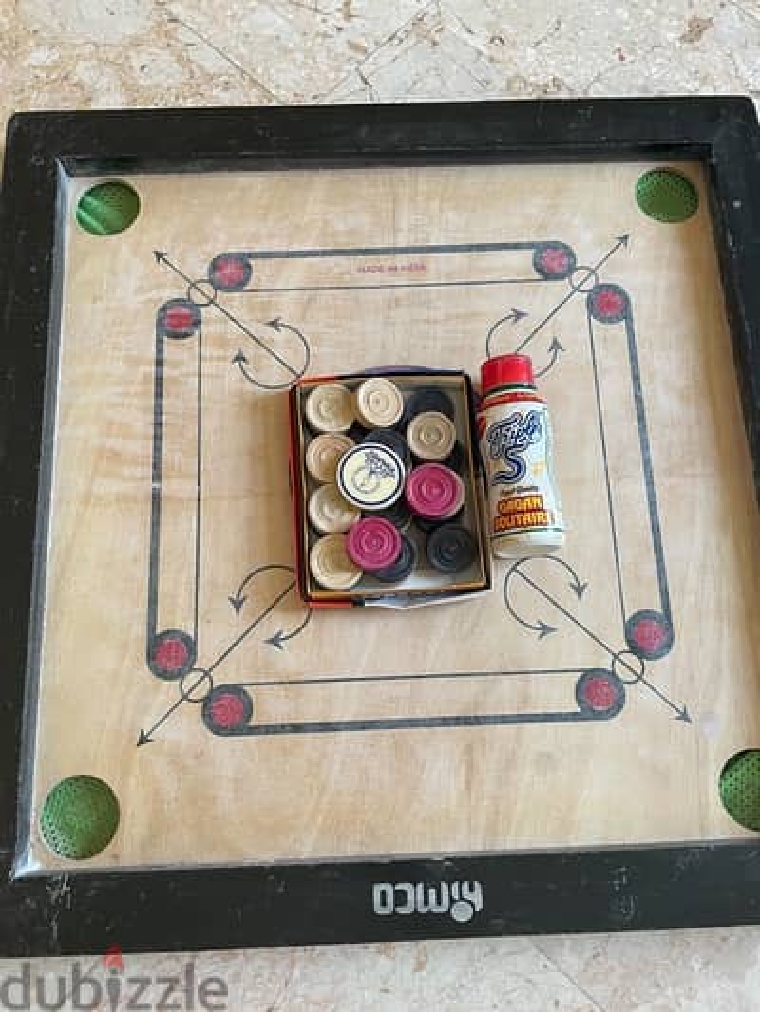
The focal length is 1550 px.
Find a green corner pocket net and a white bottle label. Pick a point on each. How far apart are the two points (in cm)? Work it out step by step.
Green corner pocket net: pixel (80, 817), depth: about 89.5 cm
White bottle label: pixel (519, 471), depth: about 91.3 cm
Gap in the image plane: about 32.5 cm
Depth gap = 91.3 - 89.5 = 1.8 cm
Straight-line distance = sqrt(gap in the image plane^2 + depth gap^2) = sqrt(32.5^2 + 1.8^2) = 32.5 cm
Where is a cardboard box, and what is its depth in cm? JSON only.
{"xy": [417, 526], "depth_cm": 94.0}
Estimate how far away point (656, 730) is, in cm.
91.4
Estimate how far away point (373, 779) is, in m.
0.90
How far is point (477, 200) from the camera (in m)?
1.02
